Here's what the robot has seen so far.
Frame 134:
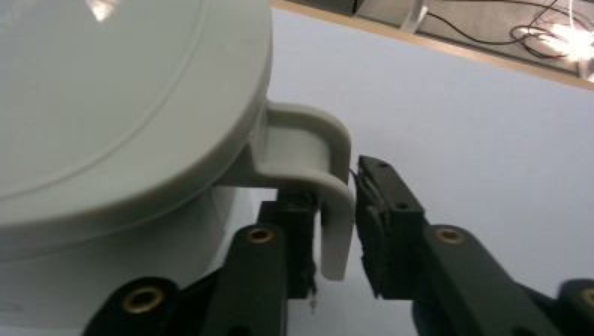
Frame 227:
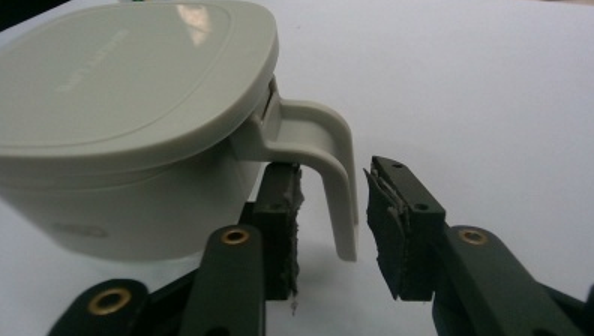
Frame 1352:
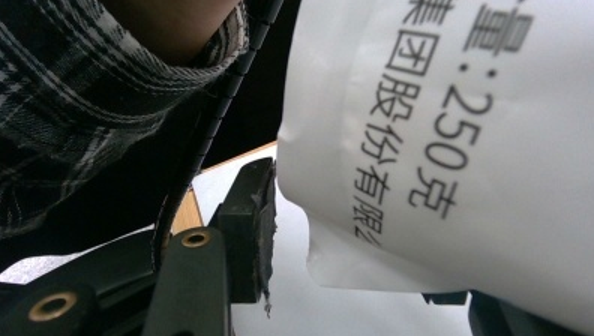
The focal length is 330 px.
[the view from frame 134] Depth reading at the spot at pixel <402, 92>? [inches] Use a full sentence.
The spot at pixel <402, 92> has a depth from the camera of 9.0in.
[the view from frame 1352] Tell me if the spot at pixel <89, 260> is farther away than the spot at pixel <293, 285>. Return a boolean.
True
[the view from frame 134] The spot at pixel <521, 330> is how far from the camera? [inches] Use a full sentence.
The distance between the camera and the spot at pixel <521, 330> comes out to 1.8in.
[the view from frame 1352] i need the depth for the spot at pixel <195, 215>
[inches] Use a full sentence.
The distance between the lens and the spot at pixel <195, 215> is 14.0in.
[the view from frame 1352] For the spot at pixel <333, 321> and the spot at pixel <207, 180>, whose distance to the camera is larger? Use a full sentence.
Looking at the spot at pixel <333, 321> and the spot at pixel <207, 180>, the one further back is the spot at pixel <207, 180>.
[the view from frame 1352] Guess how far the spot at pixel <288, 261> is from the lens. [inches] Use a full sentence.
Relative to the camera, the spot at pixel <288, 261> sits at a depth of 10.0in.
